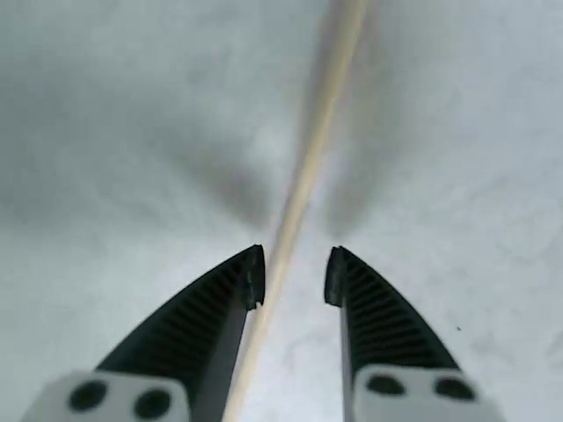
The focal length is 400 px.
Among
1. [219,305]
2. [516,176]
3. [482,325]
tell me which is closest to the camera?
[219,305]

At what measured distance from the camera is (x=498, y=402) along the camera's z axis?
6.37 inches

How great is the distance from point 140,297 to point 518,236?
0.424ft

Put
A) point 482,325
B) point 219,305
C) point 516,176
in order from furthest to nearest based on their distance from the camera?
point 482,325
point 516,176
point 219,305

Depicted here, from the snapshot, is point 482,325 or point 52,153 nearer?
point 52,153

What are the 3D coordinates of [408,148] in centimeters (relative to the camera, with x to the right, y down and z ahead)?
(3.6, -1.9, 11.8)

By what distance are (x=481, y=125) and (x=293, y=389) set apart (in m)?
0.117

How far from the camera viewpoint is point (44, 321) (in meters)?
0.141

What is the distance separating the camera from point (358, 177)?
0.399ft

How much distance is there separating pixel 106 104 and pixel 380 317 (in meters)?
0.093

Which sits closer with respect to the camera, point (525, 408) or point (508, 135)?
point (508, 135)

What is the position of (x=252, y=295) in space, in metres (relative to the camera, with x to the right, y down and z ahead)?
(-0.011, 0.025, 0.119)

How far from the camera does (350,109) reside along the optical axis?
11.3cm

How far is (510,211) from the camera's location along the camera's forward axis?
0.127 metres

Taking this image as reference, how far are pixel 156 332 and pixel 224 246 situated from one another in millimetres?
43

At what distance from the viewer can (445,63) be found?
0.109 m

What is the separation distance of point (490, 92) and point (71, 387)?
0.404 ft

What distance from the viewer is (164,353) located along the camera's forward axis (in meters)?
0.087

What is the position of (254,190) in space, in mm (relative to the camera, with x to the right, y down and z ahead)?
(-11, -6, 123)

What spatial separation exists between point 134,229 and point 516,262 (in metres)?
0.128

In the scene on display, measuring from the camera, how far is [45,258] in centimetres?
13.1

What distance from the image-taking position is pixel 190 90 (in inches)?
4.34

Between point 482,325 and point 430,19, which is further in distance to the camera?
point 482,325
